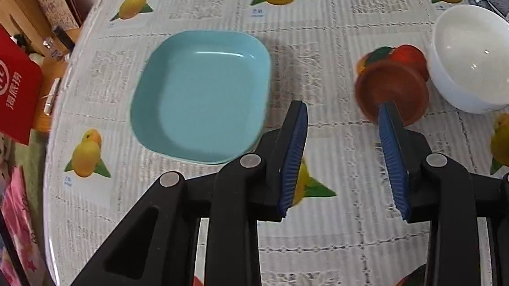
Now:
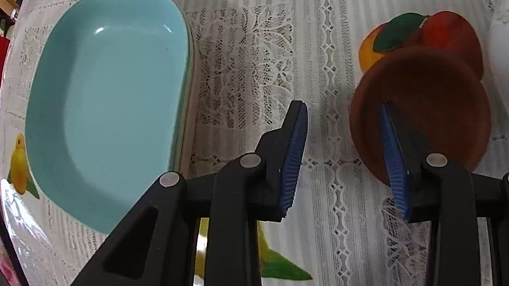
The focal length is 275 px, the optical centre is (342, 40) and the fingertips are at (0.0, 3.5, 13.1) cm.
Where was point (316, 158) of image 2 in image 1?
[336, 121]
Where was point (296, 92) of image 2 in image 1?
[324, 88]
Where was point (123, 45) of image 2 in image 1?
[213, 64]
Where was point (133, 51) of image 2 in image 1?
[222, 67]
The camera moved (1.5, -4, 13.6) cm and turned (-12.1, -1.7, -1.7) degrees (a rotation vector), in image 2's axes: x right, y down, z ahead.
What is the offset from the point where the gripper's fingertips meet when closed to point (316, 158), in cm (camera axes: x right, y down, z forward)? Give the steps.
Match in image 1: (336, 121)
Lens distortion: small
Without the rotation = (336, 121) rotated by (12.1, 1.7, 1.7) degrees = (343, 61)
Parallax in y = 61 - 158 = -97 px
Pixels from centre = 61 - 40 = 21 px
Depth = (focal length × move down - pixels from centre × move ahead) / parallax = (275 × (-4) - 21 × 13.6) / (-97) = (-1100 - 285.6) / (-97) = -1385.6 / (-97) = 14.3 cm
Right of the camera ≈ -1.4 cm
Down from the camera ≈ 6.6 cm
Offset = (right, down, depth) - fingertips = (-1.4, 6.6, 14.3) - (0.0, 3.5, 13.1) = (-1.4, 3.1, 1.2) cm
Between the fingers? no
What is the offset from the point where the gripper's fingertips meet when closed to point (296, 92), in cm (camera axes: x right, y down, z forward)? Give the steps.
Match in image 1: (324, 88)
Lens distortion: small
Without the rotation = (324, 88) rotated by (12.1, 1.7, 1.7) degrees = (332, 29)
Parallax in y = 29 - 92 = -63 px
Pixels from centre = 29 - 40 = -11 px
Depth = (focal length × move down - pixels from centre × move ahead) / parallax = (275 × (-4) - (-11) × 13.6) / (-63) = (-1100 - (-149.6)) / (-63) = -950.4 / (-63) = 15.1 cm
Right of the camera ≈ -2.6 cm
Down from the camera ≈ 3.0 cm
Offset = (right, down, depth) - fingertips = (-2.6, 3.0, 15.1) - (0.0, 3.5, 13.1) = (-2.6, -0.5, 2.0) cm
Between the fingers? no
